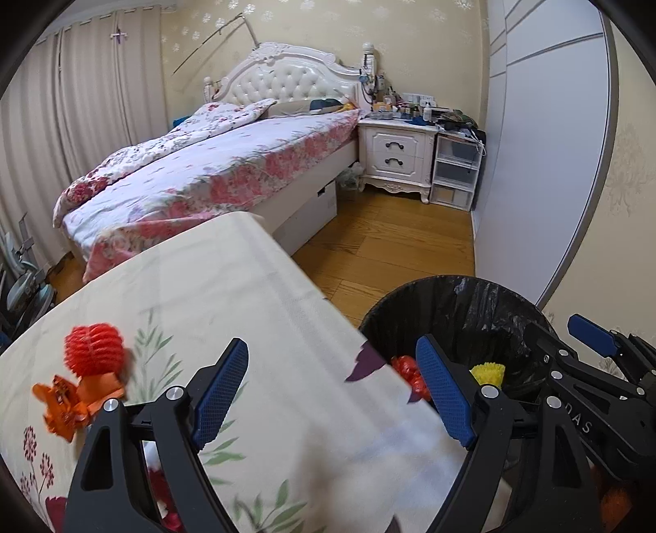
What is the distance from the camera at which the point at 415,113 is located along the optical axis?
147.6cm

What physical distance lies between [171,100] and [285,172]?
8.924ft

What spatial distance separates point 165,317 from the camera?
8.46 inches

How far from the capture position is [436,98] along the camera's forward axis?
4.849 feet

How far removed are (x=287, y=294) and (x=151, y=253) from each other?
9.59 inches

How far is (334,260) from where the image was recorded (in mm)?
1260

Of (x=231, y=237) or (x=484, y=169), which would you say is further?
(x=484, y=169)

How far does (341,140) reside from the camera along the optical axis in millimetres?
1366

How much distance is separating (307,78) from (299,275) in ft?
7.203

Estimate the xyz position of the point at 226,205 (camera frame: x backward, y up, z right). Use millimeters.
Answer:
(-708, 218, -325)

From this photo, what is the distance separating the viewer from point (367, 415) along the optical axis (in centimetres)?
14.6

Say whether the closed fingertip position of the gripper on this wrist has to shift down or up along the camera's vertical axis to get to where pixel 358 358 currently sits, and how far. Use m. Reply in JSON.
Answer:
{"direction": "down", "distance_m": 0.026}

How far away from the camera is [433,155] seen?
1.474 metres

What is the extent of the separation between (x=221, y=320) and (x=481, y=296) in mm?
330

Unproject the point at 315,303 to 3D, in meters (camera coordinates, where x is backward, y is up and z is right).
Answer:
(-0.220, -0.024, -0.015)

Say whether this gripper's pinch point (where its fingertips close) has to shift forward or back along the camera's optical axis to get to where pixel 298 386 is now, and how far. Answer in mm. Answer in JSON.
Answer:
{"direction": "forward", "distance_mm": 33}

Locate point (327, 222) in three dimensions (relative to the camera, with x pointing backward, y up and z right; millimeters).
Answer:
(-1503, 323, -26)

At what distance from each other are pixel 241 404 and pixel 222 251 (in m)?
0.195

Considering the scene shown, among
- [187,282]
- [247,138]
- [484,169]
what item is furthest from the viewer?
[484,169]

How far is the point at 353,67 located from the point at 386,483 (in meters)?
2.279

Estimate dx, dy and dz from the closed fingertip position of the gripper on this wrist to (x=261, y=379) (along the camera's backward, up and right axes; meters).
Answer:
(-0.038, -0.041, -0.051)

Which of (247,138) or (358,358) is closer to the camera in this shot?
(358,358)

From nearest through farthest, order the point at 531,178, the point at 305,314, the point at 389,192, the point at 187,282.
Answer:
the point at 305,314 < the point at 187,282 < the point at 531,178 < the point at 389,192

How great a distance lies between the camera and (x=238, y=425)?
141 millimetres

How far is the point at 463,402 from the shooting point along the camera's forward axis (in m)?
0.067

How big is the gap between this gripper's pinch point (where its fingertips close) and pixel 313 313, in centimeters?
8.4

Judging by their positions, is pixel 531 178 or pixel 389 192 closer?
pixel 531 178
